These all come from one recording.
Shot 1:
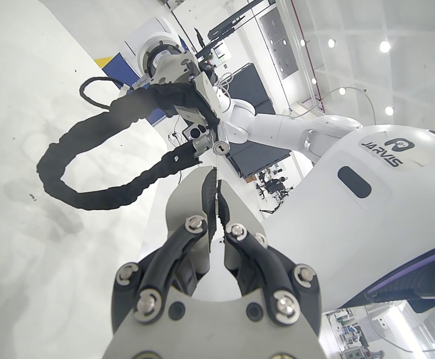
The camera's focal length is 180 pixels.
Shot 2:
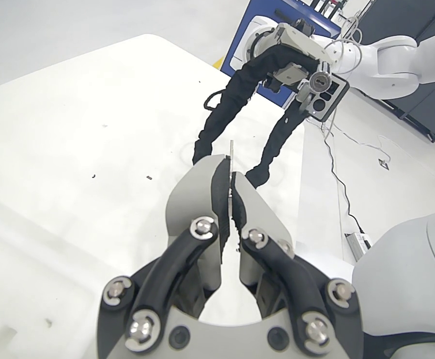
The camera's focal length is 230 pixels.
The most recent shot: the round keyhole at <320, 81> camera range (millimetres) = 204
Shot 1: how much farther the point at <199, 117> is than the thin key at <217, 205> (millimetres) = 98
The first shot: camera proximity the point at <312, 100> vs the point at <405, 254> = point at <405, 254>
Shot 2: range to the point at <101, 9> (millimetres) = 2023
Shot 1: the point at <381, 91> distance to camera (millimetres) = 4001
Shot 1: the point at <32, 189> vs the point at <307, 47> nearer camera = point at <32, 189>
